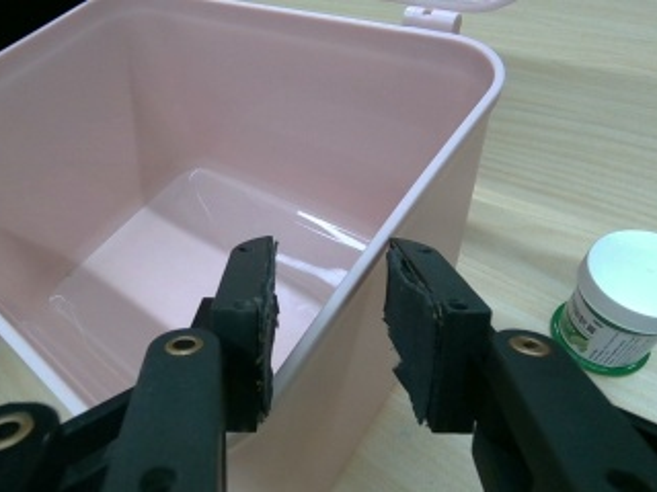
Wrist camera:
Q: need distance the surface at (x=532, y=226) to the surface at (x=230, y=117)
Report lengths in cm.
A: about 18.5cm
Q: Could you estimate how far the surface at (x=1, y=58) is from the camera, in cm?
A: about 19.9cm
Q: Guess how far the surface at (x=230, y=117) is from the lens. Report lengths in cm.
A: about 26.1cm
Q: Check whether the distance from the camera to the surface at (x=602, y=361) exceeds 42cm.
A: no
